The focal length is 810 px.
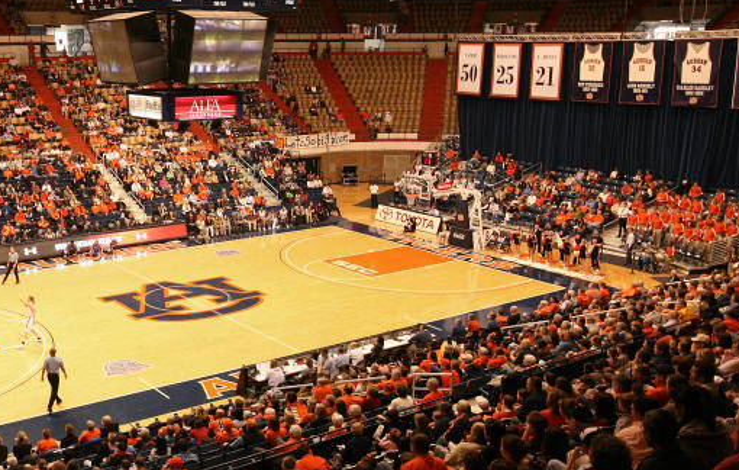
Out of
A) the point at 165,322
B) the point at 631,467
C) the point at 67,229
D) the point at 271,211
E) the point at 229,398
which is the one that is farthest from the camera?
the point at 271,211

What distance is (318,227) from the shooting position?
112ft

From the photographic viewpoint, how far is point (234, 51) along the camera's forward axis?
16.7m

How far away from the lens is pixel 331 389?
1348 cm

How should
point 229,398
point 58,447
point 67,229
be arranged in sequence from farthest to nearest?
1. point 67,229
2. point 229,398
3. point 58,447

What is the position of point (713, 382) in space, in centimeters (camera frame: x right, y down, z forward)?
(282, 121, 736)

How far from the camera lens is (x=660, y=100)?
107ft

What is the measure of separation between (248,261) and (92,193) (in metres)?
8.02

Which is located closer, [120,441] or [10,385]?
[120,441]

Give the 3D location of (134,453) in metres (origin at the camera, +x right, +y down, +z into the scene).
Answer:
(-3.32, 3.08, 11.15)

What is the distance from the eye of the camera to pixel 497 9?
4927 cm

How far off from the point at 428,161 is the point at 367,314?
64.1 feet

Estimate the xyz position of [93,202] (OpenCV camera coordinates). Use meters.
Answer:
(-10.93, -1.27, 30.74)

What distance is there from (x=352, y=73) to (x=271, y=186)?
13758 millimetres

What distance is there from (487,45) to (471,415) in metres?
30.0

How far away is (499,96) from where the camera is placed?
37535mm

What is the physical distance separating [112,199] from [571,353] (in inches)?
885

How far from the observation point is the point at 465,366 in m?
14.0

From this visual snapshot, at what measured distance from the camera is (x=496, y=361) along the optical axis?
1437 cm

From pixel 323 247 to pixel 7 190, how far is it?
12424 mm

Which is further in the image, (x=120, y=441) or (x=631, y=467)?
(x=120, y=441)

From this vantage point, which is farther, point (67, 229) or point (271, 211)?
point (271, 211)

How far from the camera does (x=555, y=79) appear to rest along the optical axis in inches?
1395
